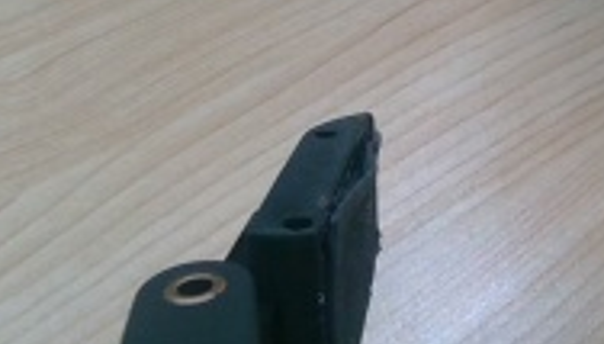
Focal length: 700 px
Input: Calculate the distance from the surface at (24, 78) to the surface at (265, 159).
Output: My estimate is 8 centimeters.
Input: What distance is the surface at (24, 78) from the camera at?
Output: 23 centimeters from the camera.
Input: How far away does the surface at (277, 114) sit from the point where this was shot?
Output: 20 centimeters, roughly.
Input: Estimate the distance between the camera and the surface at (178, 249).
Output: 17 centimeters or so.
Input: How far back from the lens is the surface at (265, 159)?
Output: 19 centimeters, roughly.
